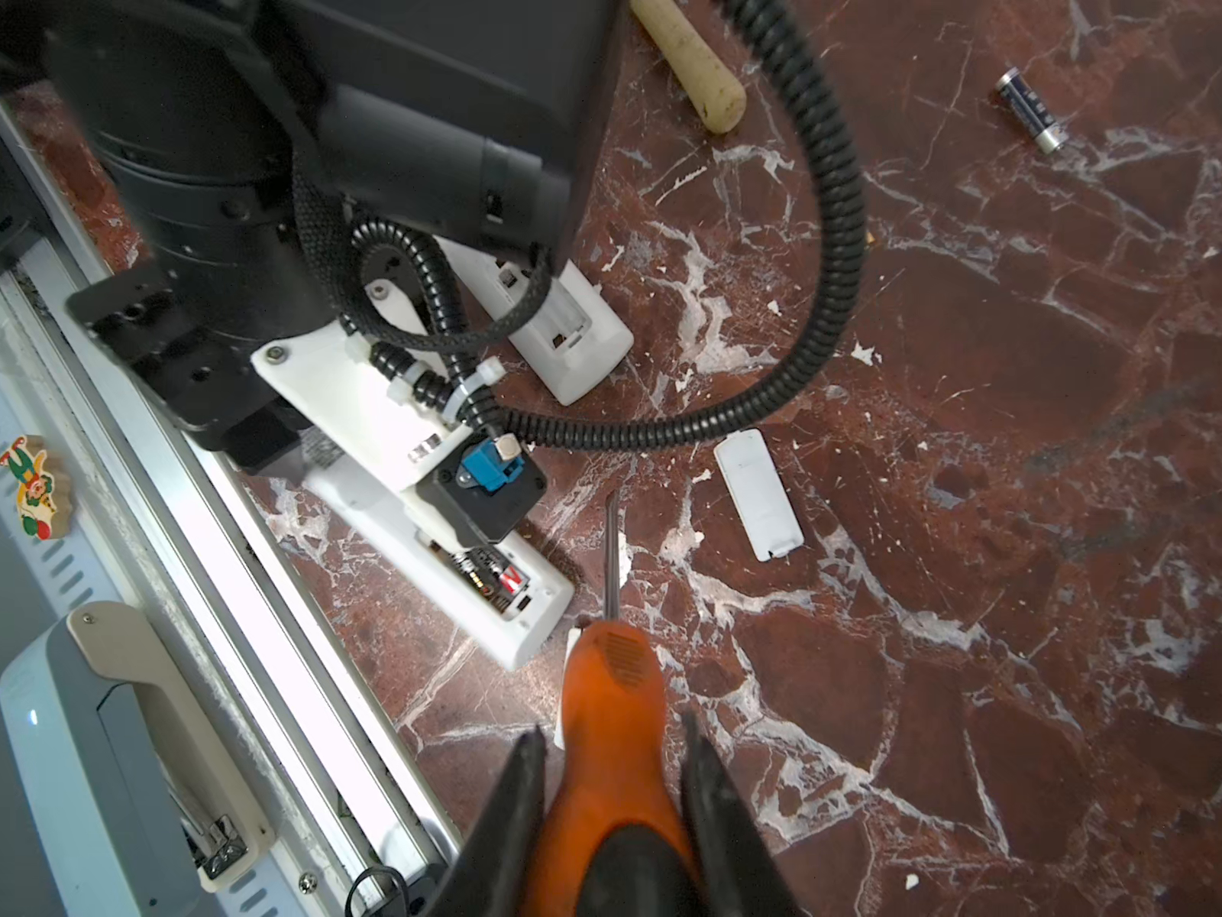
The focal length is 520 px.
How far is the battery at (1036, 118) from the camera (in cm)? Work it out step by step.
Physical size ≈ 4.3 cm
Opposite edges: (1003, 74), (1058, 147)
Size in the image = √((1058 − 1003)² + (147 − 74)²) = 91 px
Depth = focal length × physical size / size in the image = 520 × 4.3 / 91 = 24.6 cm
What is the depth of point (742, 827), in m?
0.069
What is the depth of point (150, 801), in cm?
24.2
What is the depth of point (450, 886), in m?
0.061
